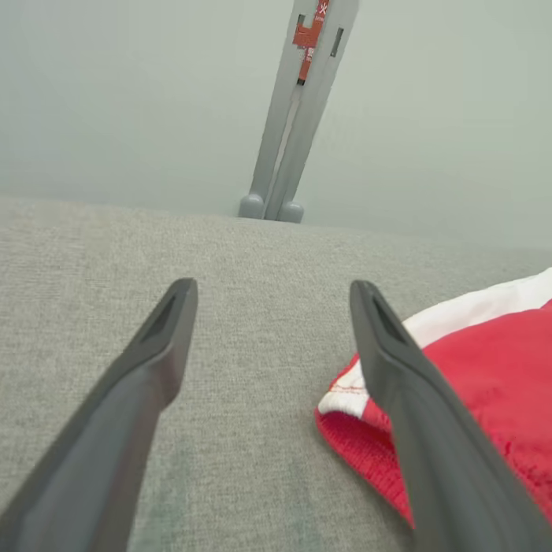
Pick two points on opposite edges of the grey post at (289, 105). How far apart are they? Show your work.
Real span ≈ 8.0 cm
Opposite edges: (270, 100), (322, 114)
Span in the image = √((322 - 270)² + (114 - 100)²) = 54 px
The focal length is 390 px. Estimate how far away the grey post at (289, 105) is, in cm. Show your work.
Distance from the camera = focal length · real span / span in the image = 390 · 8.0 / 54 = 57.8 cm
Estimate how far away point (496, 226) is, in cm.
77.7
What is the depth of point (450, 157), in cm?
65.3
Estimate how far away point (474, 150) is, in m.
0.653
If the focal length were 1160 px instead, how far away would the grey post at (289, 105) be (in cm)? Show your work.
Distance from the camera = focal length · real span / span in the image = 1160 · 8.0 / 54 = 171.9 cm
